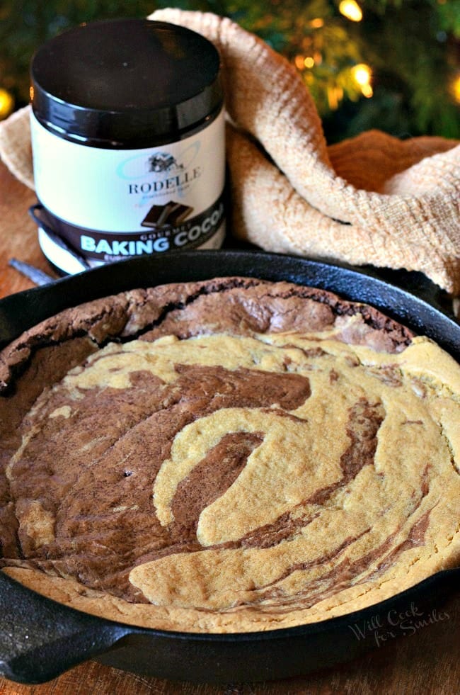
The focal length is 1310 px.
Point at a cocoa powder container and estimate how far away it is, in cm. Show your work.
Pixel: (128, 142)
Edge pixels: (122, 257), (132, 19)
Apparent size = √((132 − 122)² + (257 − 19)²) = 238 px
Actual size ≈ 11.6 cm
Distance = focal length × actual size / apparent size = 1310 × 11.6 / 238 = 63.8 cm
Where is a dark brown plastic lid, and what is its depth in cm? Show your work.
Pixel: (127, 83)
Edge pixels: (32, 86), (220, 81)
Apparent size = √((220 − 32)² + (86 − 81)²) = 188 px
Actual size ≈ 9.0 cm
Distance = focal length × actual size / apparent size = 1310 × 9.0 / 188 = 62.7 cm
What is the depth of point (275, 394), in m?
0.588
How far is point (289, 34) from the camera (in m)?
0.776
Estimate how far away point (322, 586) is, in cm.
51.6
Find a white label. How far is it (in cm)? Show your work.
Pixel: (133, 193)
Edge pixels: (35, 188), (221, 196)
Apparent size = √((221 − 35)² + (196 − 188)²) = 186 px
Actual size ≈ 9.1 cm
Distance = focal length × actual size / apparent size = 1310 × 9.1 / 186 = 64.1 cm
